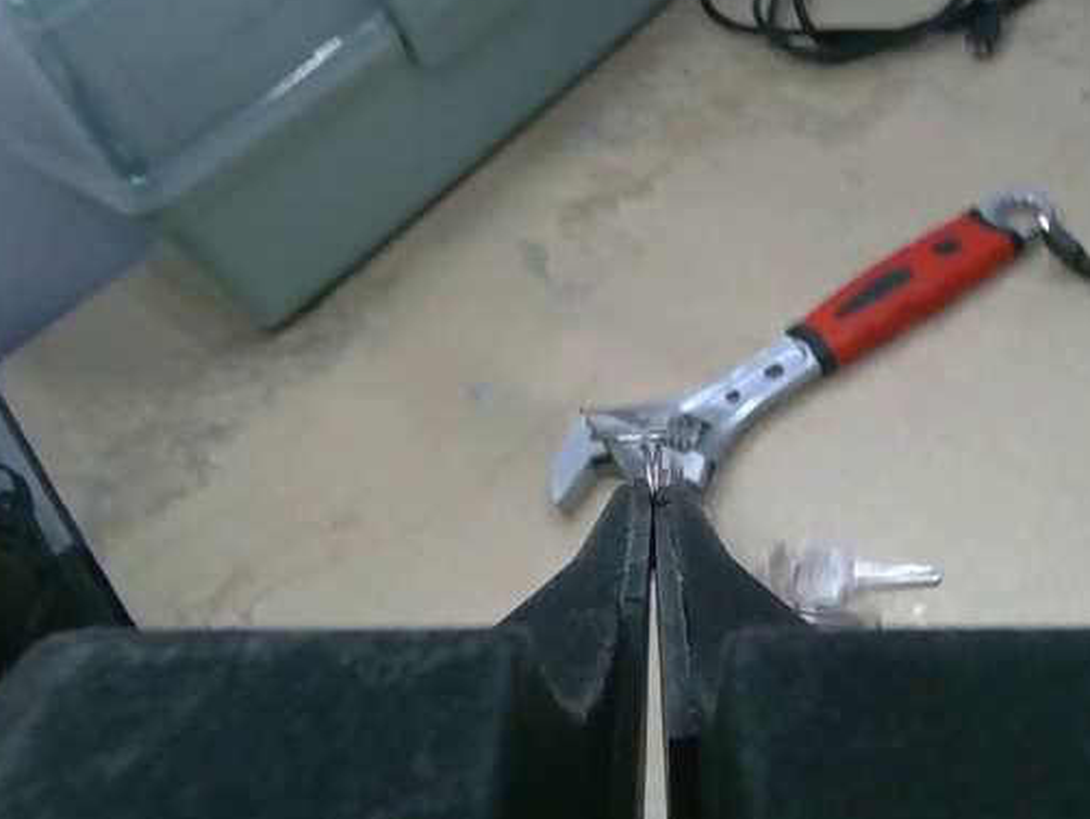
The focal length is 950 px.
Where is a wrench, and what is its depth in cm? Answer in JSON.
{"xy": [915, 281], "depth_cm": 40.5}
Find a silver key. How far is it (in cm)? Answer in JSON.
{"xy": [819, 574], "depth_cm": 33.7}
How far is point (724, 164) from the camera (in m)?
0.54
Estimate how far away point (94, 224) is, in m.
0.66
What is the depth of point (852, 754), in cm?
3.1
